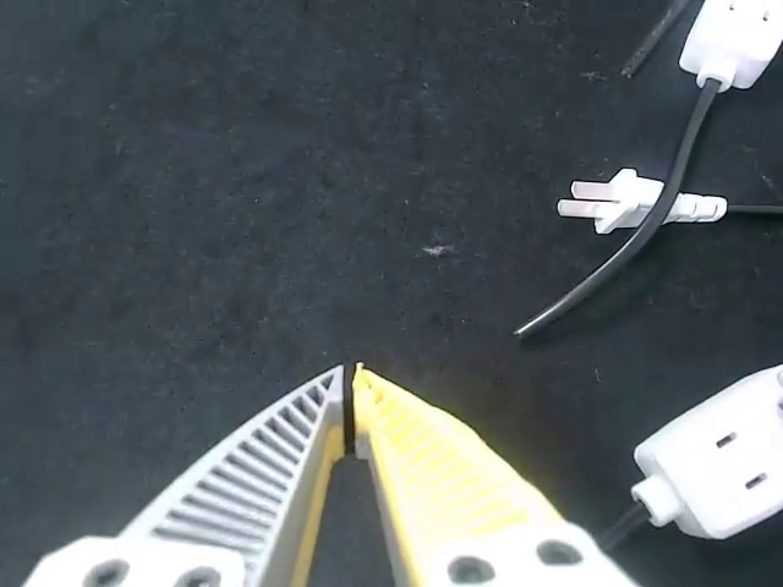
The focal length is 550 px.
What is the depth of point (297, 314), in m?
0.193
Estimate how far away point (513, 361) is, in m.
0.181
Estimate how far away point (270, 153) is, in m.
0.216
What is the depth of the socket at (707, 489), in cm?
14.3
